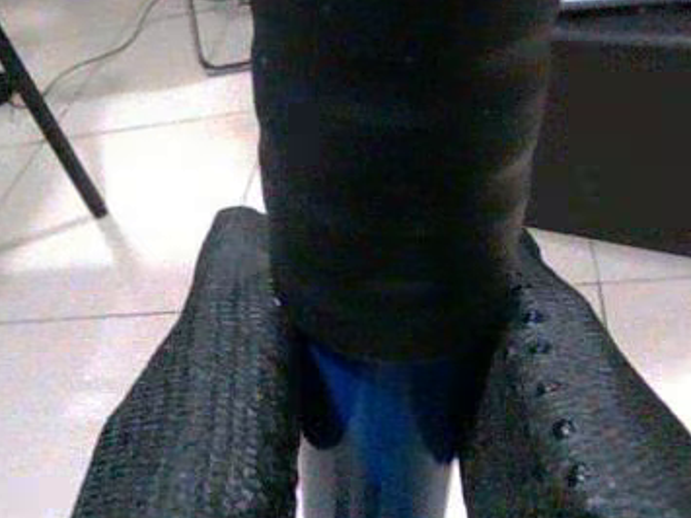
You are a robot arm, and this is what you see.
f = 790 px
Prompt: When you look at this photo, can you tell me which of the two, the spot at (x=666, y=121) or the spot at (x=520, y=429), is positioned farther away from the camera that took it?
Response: The spot at (x=666, y=121)

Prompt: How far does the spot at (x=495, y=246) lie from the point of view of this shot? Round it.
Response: 0.07 m

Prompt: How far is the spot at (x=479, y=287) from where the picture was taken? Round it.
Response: 0.07 m

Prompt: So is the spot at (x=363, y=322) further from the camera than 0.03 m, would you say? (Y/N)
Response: Y

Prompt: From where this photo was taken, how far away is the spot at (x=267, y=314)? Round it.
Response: 0.07 m

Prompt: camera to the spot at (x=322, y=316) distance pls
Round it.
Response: 0.07 m

